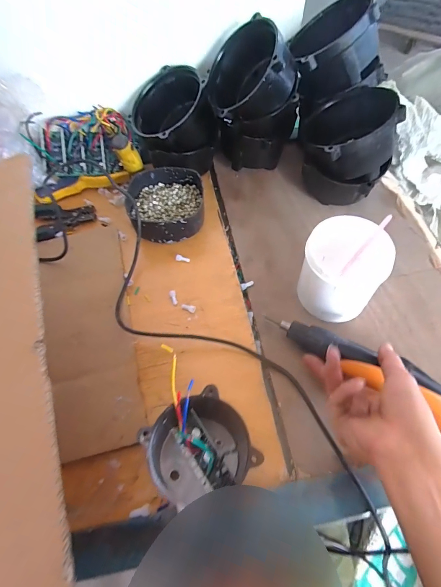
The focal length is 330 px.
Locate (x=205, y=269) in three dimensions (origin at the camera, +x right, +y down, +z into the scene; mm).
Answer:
(-22, -37, 492)

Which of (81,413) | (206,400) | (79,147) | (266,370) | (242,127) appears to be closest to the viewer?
(206,400)

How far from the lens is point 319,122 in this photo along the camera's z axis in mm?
506

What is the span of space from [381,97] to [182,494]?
58.2 cm

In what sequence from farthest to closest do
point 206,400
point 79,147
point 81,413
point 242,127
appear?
point 79,147
point 242,127
point 81,413
point 206,400

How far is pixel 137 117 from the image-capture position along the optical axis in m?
0.543

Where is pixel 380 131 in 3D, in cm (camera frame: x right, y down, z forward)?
(20.0, -20.4, 41.3)

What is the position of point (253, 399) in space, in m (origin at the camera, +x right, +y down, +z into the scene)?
(0.039, 0.124, 0.384)

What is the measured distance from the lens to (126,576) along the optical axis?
88.1 centimetres

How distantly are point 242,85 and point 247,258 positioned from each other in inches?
11.45

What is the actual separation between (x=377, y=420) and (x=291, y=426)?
0.378ft

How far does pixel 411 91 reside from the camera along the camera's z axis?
1.350 meters

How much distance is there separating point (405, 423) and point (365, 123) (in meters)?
0.441

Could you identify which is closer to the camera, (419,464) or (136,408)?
(419,464)

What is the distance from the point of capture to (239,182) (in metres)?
0.593

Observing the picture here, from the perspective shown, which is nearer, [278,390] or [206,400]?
[206,400]

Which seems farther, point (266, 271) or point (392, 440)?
point (266, 271)

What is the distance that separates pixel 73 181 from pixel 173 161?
18.5 cm

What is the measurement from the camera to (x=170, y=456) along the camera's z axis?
0.347 meters

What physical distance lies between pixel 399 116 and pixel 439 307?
25.5 centimetres

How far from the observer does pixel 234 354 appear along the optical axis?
1.382ft

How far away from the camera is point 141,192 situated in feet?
1.806

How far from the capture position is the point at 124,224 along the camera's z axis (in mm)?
545
